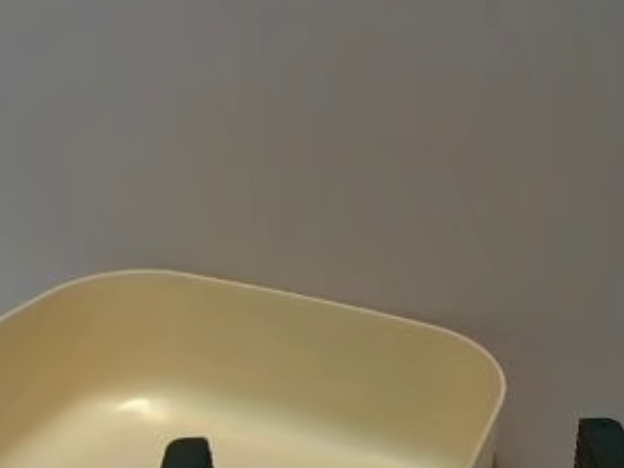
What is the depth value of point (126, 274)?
The depth is 46.1 centimetres.

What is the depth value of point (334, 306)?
The depth is 42.1 centimetres.

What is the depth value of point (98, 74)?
The depth is 43.7 centimetres.

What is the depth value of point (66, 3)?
The depth is 42.8 centimetres.

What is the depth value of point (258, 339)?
The depth is 44.6 centimetres.

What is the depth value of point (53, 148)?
The depth is 47.3 centimetres.

